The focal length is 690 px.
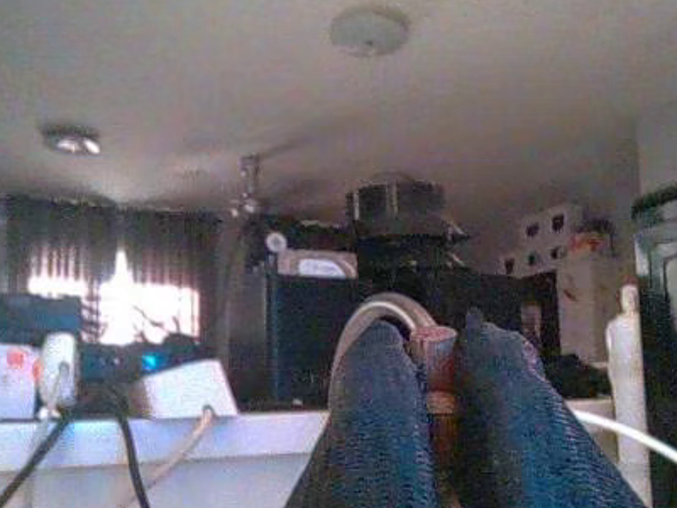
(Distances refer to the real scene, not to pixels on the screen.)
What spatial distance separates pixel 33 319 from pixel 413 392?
57.4 cm

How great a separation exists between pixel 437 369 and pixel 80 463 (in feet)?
1.666

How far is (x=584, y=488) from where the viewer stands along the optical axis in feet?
0.203

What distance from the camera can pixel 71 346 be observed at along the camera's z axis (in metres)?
0.556

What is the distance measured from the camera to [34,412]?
0.568 metres

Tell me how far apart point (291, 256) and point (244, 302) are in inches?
3.32

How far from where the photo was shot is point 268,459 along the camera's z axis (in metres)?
0.609

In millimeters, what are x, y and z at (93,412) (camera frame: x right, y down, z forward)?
(-194, 127, 548)

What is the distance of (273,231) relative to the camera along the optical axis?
903 mm

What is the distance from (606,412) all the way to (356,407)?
77.0 centimetres

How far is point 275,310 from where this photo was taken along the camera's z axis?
75.1cm

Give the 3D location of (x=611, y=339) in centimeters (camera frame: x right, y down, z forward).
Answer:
(28.9, 9.1, 70.3)

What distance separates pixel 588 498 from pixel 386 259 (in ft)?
2.499

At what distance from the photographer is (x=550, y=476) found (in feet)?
0.207

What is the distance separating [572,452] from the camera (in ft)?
0.216

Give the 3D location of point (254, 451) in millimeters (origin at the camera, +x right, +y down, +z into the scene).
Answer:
(-73, 172, 589)

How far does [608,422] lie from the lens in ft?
1.604

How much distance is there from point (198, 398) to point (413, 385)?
0.496m
